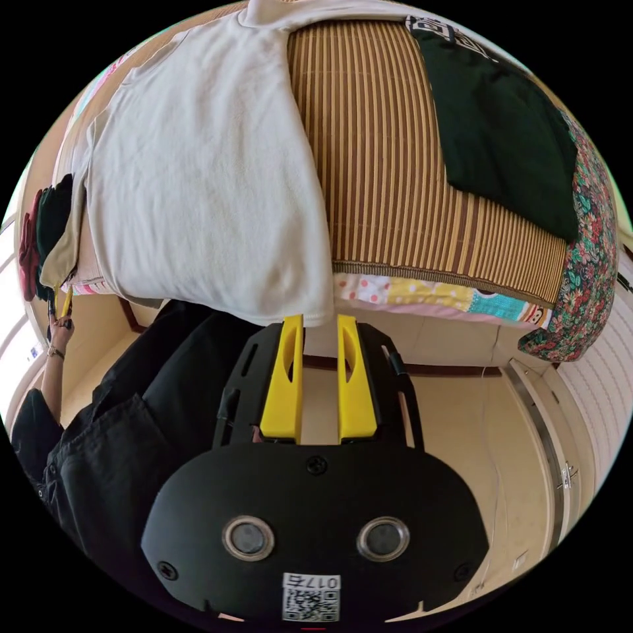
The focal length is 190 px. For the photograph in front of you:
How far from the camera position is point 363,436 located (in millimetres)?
59

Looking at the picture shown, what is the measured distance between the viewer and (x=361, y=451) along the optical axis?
0.05 m

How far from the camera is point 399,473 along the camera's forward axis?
0.04 m

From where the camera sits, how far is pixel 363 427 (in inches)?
2.38

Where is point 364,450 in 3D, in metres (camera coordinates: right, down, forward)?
(0.016, 0.038, 0.048)

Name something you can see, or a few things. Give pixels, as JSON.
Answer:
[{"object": "bed", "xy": [395, 151]}]

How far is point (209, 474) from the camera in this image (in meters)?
0.04

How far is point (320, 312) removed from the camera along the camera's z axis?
0.23 meters

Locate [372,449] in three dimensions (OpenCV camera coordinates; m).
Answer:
(0.019, 0.038, 0.048)

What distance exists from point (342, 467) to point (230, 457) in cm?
3.4

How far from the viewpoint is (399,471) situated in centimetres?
4.1

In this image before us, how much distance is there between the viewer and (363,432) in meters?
0.06
